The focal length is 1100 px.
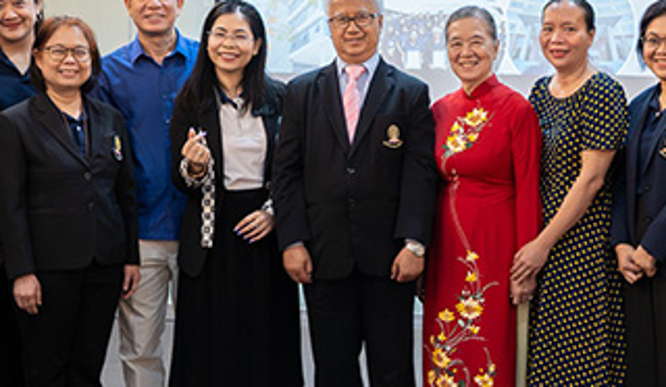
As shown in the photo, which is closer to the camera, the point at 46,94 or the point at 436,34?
the point at 46,94

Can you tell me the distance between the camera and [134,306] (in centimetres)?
358

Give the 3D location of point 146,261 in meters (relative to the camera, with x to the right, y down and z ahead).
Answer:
(-0.59, 0.21, 3.60)

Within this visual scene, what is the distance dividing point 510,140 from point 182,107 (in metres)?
1.02

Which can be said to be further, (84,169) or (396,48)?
(396,48)

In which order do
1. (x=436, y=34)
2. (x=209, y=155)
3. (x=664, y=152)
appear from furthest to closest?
(x=436, y=34) > (x=209, y=155) > (x=664, y=152)

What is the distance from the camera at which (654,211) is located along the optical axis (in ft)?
9.44

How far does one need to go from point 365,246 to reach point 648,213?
0.84 m

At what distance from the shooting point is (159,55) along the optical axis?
366 cm

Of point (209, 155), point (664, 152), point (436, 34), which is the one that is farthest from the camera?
point (436, 34)

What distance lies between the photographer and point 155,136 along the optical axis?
3.59 metres

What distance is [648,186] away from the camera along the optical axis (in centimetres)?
290

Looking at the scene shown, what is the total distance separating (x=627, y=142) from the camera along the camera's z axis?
9.86ft

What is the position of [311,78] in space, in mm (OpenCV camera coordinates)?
(-64, -353, 3370)

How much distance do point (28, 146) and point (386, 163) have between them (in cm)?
103

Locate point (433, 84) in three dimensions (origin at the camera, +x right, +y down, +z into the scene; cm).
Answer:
(57, -62, 614)

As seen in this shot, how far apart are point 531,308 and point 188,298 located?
3.51 ft

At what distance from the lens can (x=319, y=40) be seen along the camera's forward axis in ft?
20.4

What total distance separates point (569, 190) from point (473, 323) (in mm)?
485

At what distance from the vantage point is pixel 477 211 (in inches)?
124

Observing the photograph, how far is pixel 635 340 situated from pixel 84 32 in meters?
1.85

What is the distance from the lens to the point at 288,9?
6.23m
